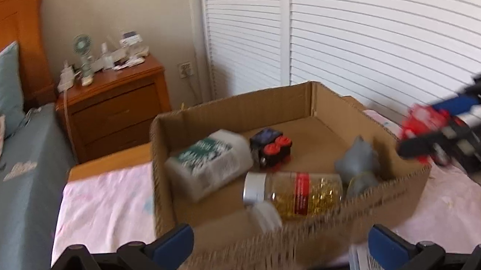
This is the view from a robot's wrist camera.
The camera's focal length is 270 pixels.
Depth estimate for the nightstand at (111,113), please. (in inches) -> Depth: 36.1 inches.
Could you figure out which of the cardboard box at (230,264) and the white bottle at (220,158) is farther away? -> The white bottle lies farther out.
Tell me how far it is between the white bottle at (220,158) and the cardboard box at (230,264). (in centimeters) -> About 13.0 centimeters apart.
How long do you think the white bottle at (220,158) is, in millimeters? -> I'd guess 94 millimeters.
